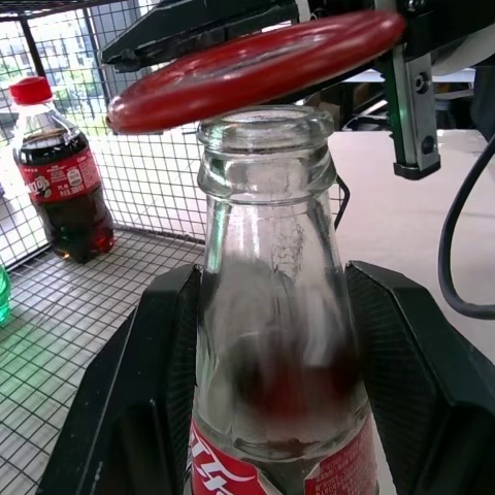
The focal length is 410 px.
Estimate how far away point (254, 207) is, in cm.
8.5
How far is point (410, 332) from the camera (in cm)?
6.7
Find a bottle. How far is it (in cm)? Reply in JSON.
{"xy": [55, 160], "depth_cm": 31.1}
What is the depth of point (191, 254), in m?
0.361
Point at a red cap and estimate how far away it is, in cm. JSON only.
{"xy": [32, 90], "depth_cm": 30.4}
